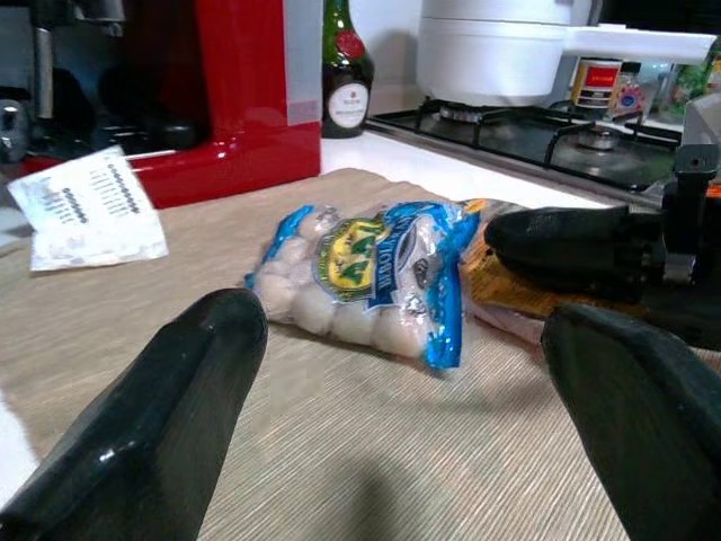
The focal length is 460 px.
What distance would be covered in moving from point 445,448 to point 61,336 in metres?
0.192

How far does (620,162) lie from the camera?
508mm

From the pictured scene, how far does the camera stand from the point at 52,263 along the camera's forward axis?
0.907 feet

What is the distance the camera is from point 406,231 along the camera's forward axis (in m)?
0.244

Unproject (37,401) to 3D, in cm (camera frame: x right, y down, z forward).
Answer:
(-13.5, 5.4, 19.1)

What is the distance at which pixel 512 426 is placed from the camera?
18.2 cm

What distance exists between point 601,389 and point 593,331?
0.033 ft

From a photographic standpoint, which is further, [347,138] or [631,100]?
[631,100]

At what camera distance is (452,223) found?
255 millimetres

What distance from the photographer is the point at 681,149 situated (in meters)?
0.183

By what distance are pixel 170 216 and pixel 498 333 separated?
259 mm

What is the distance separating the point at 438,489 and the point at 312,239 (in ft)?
0.512

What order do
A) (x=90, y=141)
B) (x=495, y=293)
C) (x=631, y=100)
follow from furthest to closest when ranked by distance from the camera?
(x=631, y=100), (x=90, y=141), (x=495, y=293)

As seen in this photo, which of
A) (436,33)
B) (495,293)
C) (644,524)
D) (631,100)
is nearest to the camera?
(644,524)

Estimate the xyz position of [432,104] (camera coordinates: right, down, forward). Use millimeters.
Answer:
(102, -245, 661)

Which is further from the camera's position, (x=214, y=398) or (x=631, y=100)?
(x=631, y=100)

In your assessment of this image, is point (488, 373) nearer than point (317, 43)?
Yes

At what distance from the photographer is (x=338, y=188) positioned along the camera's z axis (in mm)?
427

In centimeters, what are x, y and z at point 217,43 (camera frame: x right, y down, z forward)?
(-11.0, -17.6, 34.8)

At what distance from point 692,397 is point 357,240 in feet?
0.656

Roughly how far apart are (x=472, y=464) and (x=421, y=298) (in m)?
0.078

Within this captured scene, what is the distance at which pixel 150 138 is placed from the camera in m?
0.385

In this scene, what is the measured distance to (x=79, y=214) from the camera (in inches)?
12.38
